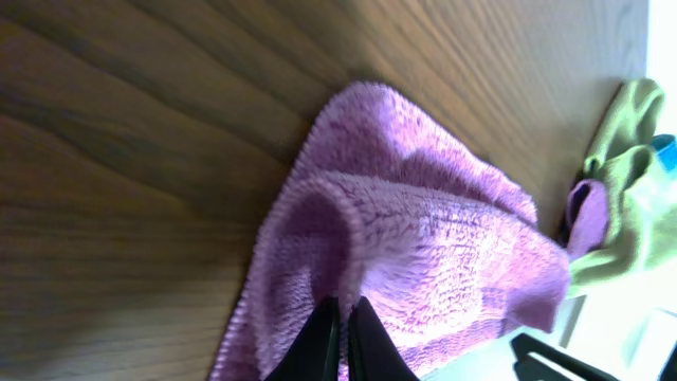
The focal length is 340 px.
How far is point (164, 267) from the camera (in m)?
0.088
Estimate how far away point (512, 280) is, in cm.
24.3
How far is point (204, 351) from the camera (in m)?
0.103
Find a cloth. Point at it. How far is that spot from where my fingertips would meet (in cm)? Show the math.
Where the fingertips would meet: pixel (337, 312), depth ≈ 9.5 cm
Cloth: pixel (638, 250), depth ≈ 39.3 cm
Forward = object depth - fingertip depth = 39.3 - 9.5 = 29.8 cm
Right of the fingertips ≈ 34.5 cm
Down from the fingertips ≈ 3.4 cm
Total distance = √(forward² + right² + down²) = √(29.8² + 34.5² + 3.4²) = 45.7 cm
